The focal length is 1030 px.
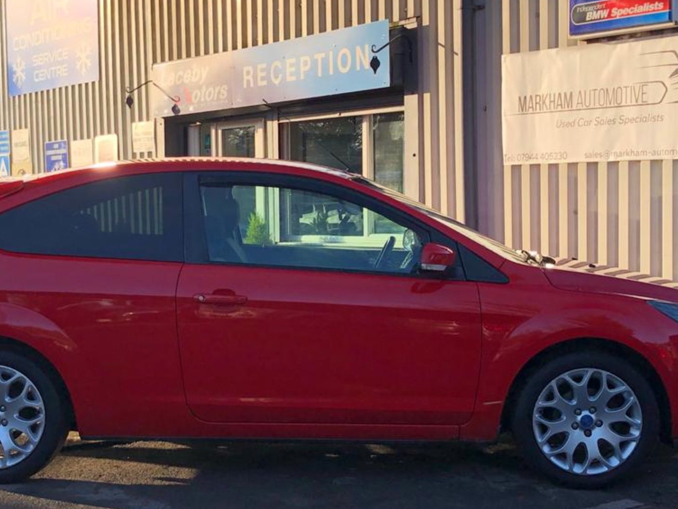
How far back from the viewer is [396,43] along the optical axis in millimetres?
10048

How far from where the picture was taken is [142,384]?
5.51m

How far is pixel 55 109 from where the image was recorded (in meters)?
15.1

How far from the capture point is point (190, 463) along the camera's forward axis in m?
6.15

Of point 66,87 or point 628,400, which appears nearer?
point 628,400

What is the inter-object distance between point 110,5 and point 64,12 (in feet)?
3.84

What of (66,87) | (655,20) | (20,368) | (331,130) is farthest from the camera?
(66,87)

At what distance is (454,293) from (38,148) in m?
11.4

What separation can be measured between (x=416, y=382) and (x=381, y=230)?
842mm

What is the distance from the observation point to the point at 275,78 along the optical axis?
11.4m

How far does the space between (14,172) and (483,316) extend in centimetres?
1221

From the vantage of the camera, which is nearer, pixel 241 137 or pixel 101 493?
pixel 101 493

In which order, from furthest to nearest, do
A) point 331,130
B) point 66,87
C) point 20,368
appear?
point 66,87
point 331,130
point 20,368

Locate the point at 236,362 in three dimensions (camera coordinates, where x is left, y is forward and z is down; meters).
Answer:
(0.55, 5.46, 0.57)

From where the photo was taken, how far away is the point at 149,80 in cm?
1326

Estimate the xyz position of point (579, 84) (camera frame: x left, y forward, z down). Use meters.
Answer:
(-2.01, 8.76, -1.42)

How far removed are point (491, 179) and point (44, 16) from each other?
8419 millimetres

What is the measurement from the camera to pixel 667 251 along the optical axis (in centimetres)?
823

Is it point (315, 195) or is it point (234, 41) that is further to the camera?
point (234, 41)

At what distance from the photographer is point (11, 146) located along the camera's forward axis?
633 inches

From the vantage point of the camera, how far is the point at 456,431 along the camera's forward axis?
556 cm

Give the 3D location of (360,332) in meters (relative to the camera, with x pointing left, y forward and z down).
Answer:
(-0.11, 5.45, 0.41)

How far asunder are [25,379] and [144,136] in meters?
8.26
